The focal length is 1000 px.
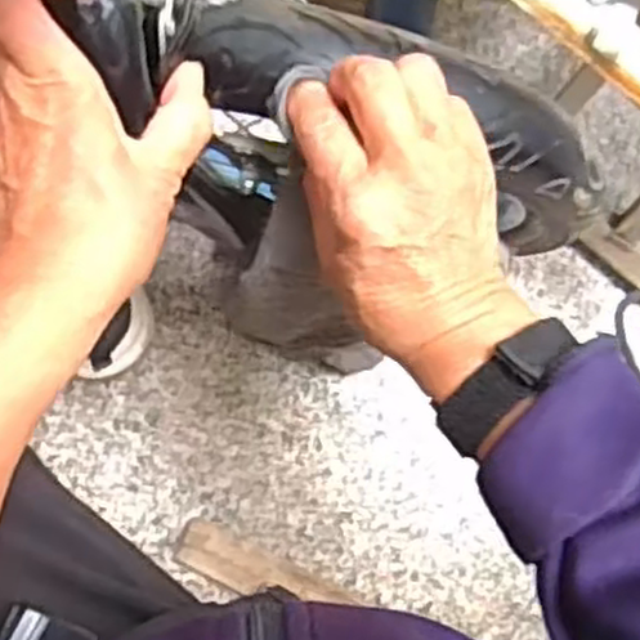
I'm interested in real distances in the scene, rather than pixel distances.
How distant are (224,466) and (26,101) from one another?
1.401 ft

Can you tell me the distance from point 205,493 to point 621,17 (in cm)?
43.5

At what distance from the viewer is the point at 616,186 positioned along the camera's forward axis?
30.64 inches

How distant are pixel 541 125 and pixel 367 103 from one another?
0.124 m

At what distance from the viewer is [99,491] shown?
73.6 cm

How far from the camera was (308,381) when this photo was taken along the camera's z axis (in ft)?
2.458

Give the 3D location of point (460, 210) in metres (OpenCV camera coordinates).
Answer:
(0.054, -0.042, 0.378)

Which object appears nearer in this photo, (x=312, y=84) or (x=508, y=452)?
(x=508, y=452)

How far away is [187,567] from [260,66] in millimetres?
411

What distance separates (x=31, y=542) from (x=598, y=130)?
556mm

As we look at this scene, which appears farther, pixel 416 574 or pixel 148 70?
pixel 416 574

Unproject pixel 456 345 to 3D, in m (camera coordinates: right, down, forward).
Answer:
(0.053, 0.010, 0.381)

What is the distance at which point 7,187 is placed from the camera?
363 mm

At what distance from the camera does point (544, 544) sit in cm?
34.5

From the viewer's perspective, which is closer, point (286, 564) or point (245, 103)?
point (245, 103)

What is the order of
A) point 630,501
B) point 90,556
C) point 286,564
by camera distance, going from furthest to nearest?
point 286,564
point 90,556
point 630,501

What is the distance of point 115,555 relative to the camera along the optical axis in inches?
16.86

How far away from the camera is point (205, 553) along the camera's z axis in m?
0.710

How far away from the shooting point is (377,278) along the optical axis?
375 millimetres

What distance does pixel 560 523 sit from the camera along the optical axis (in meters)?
0.338

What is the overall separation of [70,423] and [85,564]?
0.338 metres

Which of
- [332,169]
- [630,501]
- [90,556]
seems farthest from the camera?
[90,556]

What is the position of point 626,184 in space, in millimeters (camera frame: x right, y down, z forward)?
(243, -107, 777)
